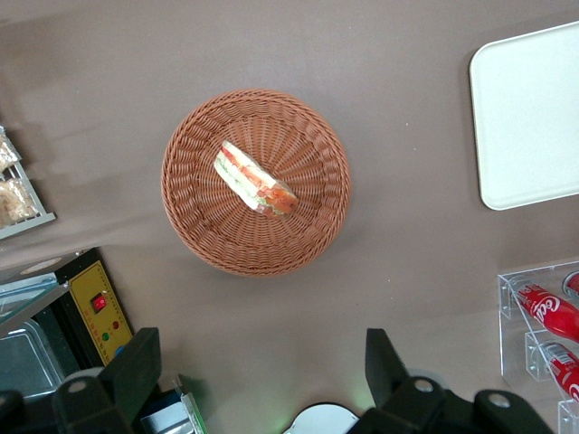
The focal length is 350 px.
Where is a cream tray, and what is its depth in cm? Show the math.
Pixel: (533, 118)
Edge pixels: (524, 34), (524, 205)
Size in pixels = 205 - 34 = 171 px
Physical size ≈ 26.5 cm
Distance from the camera = focal length * physical size / size in pixels = 350 * 26.5 / 171 = 54.2 cm
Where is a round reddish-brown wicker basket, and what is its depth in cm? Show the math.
Pixel: (194, 227)
Edge pixels: (161, 183), (350, 183)
Size in pixels = 350 - 161 = 189 px
Physical size ≈ 29.1 cm
Distance from the camera = focal length * physical size / size in pixels = 350 * 29.1 / 189 = 53.9 cm
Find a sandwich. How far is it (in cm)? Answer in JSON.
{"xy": [254, 178], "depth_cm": 48.3}
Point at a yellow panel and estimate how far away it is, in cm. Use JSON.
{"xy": [95, 308], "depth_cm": 57.9}
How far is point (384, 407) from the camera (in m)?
0.091
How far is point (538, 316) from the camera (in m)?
0.549
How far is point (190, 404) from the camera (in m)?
0.644
